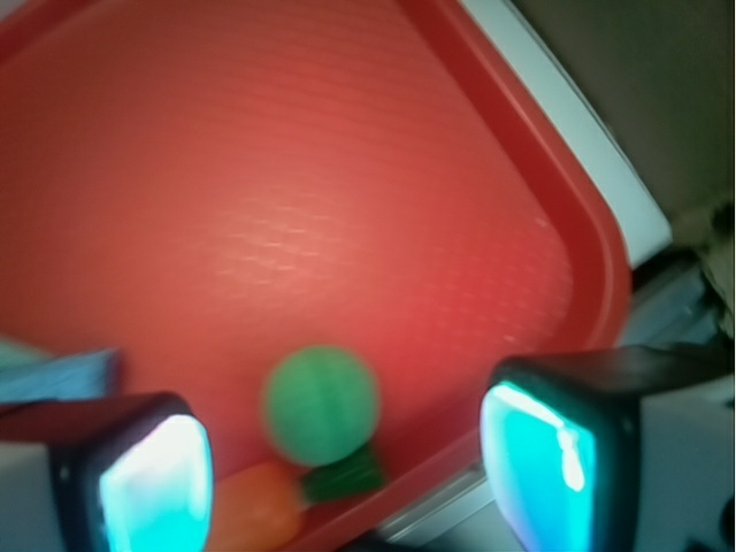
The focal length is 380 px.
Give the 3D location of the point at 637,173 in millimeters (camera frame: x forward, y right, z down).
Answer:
(182, 146, -55)

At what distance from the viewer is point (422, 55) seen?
0.191 m

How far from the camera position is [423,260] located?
0.581ft

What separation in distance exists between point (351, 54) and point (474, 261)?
122mm

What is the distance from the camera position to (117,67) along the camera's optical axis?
7.30 inches

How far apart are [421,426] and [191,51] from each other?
21.6 centimetres

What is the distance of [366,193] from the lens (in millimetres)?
181

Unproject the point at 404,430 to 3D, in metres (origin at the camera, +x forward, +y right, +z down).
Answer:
(0.165, 0.024, 0.065)

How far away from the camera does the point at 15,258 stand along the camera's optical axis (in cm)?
17.1

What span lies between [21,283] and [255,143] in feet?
0.430

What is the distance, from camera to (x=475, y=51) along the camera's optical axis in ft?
0.562

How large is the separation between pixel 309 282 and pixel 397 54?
12.6cm

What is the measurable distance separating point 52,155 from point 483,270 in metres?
0.220

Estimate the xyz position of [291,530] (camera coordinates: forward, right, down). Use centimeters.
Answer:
(13.7, -2.2, 9.3)

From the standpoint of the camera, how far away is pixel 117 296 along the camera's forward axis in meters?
0.170

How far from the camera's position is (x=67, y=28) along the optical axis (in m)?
0.188

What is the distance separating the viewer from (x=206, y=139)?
0.182 m

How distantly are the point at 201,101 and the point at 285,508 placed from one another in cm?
18.7
